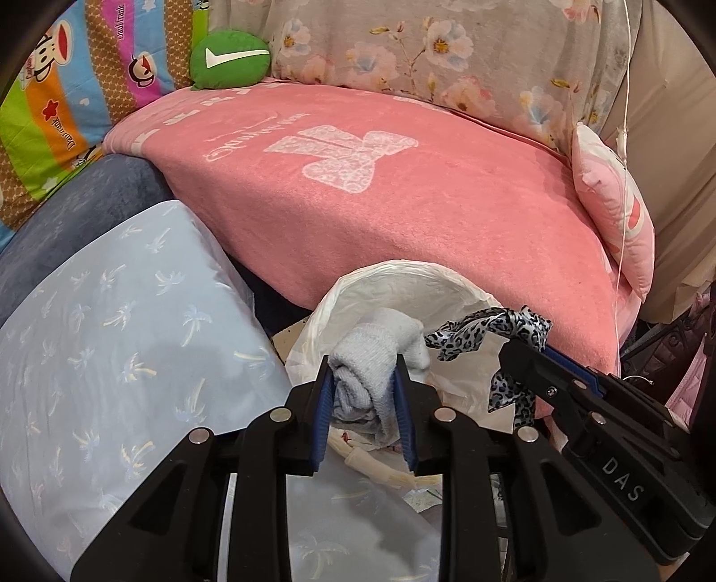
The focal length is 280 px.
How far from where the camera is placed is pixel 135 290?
10.62 inches

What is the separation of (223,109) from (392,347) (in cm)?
82.2

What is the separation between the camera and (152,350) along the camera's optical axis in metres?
0.231

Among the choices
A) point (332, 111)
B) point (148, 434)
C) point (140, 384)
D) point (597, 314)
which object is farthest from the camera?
point (332, 111)

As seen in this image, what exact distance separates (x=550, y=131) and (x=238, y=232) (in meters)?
0.917

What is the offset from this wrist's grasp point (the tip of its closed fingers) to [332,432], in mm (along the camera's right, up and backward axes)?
(-26, -80, -74)

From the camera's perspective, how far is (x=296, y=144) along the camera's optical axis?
43.8 centimetres

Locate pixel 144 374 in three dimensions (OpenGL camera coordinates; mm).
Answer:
(-234, -87, -213)

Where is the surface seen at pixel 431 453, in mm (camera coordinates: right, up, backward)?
(18, -43, -63)

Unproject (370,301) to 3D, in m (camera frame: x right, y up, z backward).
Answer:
(0.008, -0.011, -0.356)

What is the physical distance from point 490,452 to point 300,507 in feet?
0.639

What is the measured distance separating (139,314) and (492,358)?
0.445 metres

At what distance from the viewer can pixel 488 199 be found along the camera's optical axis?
0.413 metres

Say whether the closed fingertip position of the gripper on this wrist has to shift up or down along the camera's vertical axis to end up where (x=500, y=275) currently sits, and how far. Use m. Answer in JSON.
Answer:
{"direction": "up", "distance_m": 0.057}

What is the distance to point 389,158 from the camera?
447mm

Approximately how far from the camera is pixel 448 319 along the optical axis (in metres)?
0.364

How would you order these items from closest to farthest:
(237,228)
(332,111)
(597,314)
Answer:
(597,314)
(237,228)
(332,111)

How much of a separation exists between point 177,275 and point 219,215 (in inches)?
8.66

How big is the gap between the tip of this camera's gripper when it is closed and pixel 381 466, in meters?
0.124

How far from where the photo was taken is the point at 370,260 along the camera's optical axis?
372 millimetres

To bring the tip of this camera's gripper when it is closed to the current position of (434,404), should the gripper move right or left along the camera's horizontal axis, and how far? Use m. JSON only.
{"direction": "right", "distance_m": 0.023}

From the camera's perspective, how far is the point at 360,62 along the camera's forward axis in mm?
704

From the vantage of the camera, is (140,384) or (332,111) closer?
(140,384)

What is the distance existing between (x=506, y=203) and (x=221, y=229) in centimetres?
54.5

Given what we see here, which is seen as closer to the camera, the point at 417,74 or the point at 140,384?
the point at 140,384

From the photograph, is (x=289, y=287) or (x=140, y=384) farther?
(x=289, y=287)

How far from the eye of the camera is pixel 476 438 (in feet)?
0.209
